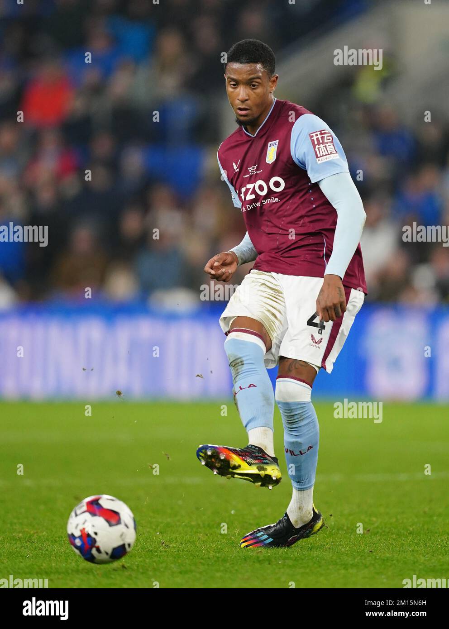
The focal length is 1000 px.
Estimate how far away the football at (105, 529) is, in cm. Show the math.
Edges: (66, 529), (136, 529)
Physical size ≈ 29.9 cm
Size in the image = 136 - 66 = 70 px
Distance = focal length × physical size / size in the image = 1000 × 29.9 / 70 = 427.1 cm
